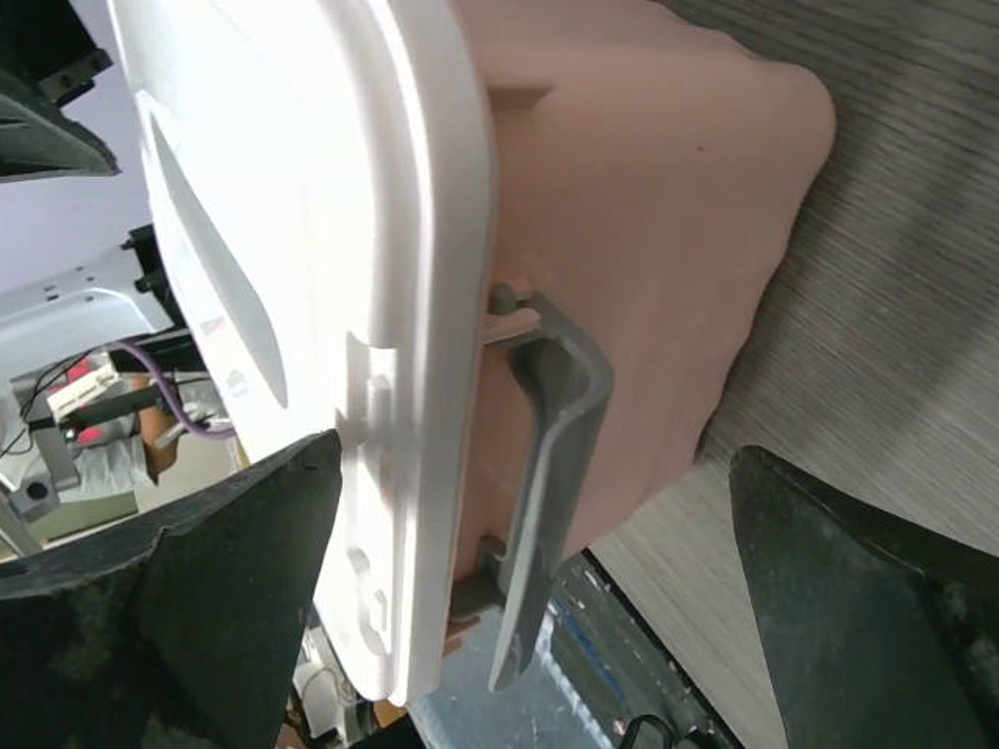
Along the gripper's forward direction, how far do the fingertips have left to the lid @ [310, 97]?
Around 1.1 inches
Camera-to-grey latch @ [558, 360] range?
Around 5.5 inches
left or right of the gripper, the lid @ [310, 97]?
Left
What left-right shift would put the TCP in line with the grey latch @ [558, 360]?
Right by 0.2 inches
